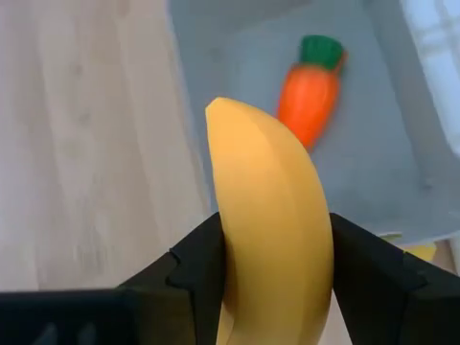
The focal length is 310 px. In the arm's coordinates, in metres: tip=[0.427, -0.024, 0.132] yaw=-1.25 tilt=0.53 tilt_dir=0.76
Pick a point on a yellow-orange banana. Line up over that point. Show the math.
Yellow-orange banana: pixel (268, 212)
Going straight down, the gripper lands at: (280, 229)
Error right in the image ≈ 0.002 m
Error up in the image ≈ 0.006 m
Image right, in the arm's axes = (cos(yaw), sin(yaw)) = (cos(-1.25), sin(-1.25)) = (0.315, -0.949)
Image up, in the arm's axes = (-sin(yaw), cos(yaw)) = (0.949, 0.315)
Move = error right · image right + error up · image up = 0.002 · (0.315, -0.949) + 0.006 · (0.949, 0.315) = (0.006, 0.000) m
Target = tip + move = (0.427, -0.024) + (0.006, 0.000) = (0.433, -0.024) m
Distance to move = √(0.006² + 0.000²) = 0.006 m
Lined up before moving (within 0.02 m)? 0.006 < 0.02, so yes
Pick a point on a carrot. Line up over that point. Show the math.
Carrot: pixel (310, 92)
Going straight down, the gripper lands at: (280, 229)
Error right in the image ≈ 0.007 m
Error up in the image ≈ 0.084 m
Image right, in the arm's axes = (cos(yaw), sin(yaw)) = (cos(-1.25), sin(-1.25)) = (0.315, -0.949)
Image up, in the arm's axes = (-sin(yaw), cos(yaw)) = (0.949, 0.315)
Move = error right · image right + error up · image up = 0.007 · (0.315, -0.949) + 0.084 · (0.949, 0.315) = (0.082, 0.020) m
Target = tip + move = (0.427, -0.024) + (0.082, 0.020) = (0.509, -0.004) m
Distance to move = √(0.082² + 0.020²) = 0.084 m
Lined up before moving (within 0.02 m)? 0.084 ≥ 0.02, so no
